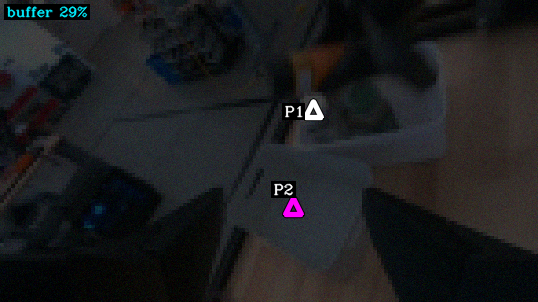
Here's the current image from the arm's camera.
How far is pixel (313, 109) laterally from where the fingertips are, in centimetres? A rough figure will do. right 5 cm
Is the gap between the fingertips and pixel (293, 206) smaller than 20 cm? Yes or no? no
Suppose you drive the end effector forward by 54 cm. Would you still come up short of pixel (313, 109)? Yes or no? no
